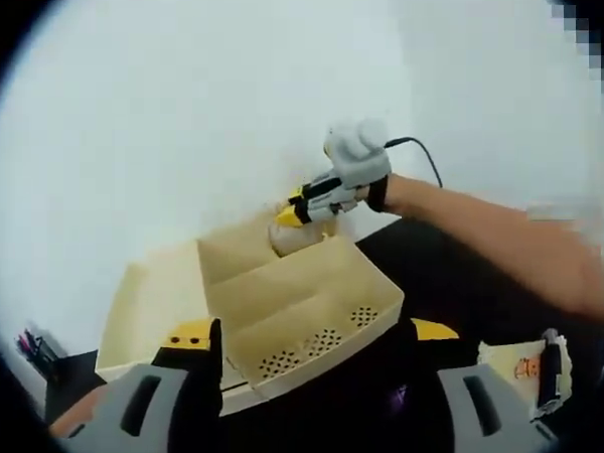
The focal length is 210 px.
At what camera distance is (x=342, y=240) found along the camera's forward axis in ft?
1.084

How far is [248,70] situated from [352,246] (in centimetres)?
32.7

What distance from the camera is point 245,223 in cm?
34.0

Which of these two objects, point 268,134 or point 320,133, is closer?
point 268,134

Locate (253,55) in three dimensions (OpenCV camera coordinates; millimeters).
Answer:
(-83, -278, 259)

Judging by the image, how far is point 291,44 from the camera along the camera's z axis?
0.279m

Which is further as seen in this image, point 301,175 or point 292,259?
point 301,175

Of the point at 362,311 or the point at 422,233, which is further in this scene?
the point at 422,233

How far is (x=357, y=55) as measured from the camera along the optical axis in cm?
34.6

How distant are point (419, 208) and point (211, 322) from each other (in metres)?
0.250

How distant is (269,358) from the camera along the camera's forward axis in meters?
0.250

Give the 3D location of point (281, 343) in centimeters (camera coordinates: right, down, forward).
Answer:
(-3.0, 16.5, 26.8)

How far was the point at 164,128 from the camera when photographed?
23.6cm

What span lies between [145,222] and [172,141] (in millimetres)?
128

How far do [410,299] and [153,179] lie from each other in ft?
1.446

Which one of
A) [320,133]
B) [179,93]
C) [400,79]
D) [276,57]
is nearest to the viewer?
[179,93]

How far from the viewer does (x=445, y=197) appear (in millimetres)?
218

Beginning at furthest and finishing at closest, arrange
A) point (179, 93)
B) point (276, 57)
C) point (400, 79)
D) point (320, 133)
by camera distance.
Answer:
point (400, 79)
point (320, 133)
point (276, 57)
point (179, 93)

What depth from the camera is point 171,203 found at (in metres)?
0.277

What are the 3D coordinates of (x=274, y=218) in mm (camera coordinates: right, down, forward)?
(-46, -13, 356)

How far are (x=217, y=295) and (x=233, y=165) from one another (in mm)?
192

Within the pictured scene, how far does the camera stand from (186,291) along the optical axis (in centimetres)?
19.0
